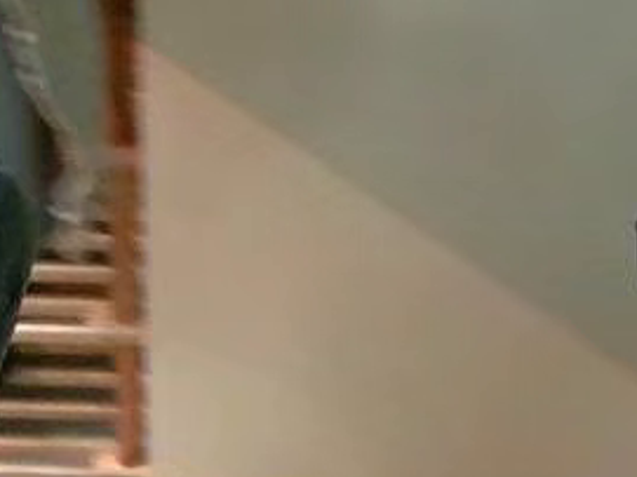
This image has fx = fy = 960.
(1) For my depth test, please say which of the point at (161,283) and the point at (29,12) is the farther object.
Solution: the point at (161,283)
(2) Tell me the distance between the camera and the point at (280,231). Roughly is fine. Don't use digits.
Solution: seventy-one centimetres
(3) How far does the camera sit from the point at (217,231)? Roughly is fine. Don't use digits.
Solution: seventy centimetres
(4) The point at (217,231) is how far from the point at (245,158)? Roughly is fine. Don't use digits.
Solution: seven centimetres
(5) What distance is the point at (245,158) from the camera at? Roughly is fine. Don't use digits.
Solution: sixty-six centimetres
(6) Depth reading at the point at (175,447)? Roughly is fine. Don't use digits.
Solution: eighty-five centimetres
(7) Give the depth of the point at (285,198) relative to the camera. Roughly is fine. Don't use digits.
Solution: sixty-nine centimetres
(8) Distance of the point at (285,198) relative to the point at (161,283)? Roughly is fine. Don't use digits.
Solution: twelve centimetres
